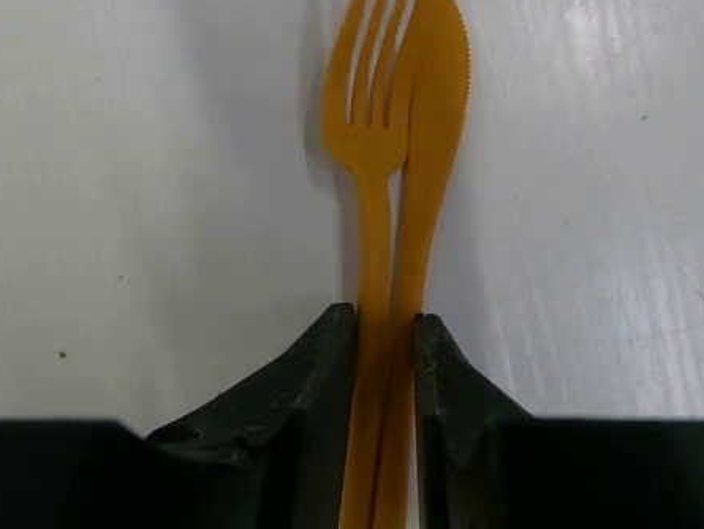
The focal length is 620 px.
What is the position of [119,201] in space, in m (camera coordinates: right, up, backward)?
(-0.055, 0.015, -0.152)

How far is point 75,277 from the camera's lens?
0.502 feet

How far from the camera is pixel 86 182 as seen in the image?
0.152m

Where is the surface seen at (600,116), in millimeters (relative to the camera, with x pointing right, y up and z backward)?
(63, 37, -152)

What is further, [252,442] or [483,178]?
[483,178]

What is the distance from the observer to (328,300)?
15.3cm

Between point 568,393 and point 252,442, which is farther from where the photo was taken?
point 568,393

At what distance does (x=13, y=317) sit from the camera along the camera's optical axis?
0.153 m

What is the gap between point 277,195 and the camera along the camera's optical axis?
15.2 cm

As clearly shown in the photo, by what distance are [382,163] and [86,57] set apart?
74 mm

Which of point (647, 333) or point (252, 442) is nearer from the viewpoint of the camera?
point (252, 442)

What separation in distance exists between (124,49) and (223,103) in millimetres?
26

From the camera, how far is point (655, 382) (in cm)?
15.3

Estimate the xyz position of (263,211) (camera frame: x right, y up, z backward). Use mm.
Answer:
(-21, 13, -152)

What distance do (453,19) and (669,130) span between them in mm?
62

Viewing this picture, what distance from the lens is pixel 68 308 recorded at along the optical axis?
0.153 metres

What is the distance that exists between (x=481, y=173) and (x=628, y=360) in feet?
0.200

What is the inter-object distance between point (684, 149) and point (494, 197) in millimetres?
52

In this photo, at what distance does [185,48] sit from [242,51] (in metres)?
0.013

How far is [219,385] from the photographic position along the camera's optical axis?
154mm

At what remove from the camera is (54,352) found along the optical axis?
0.153m
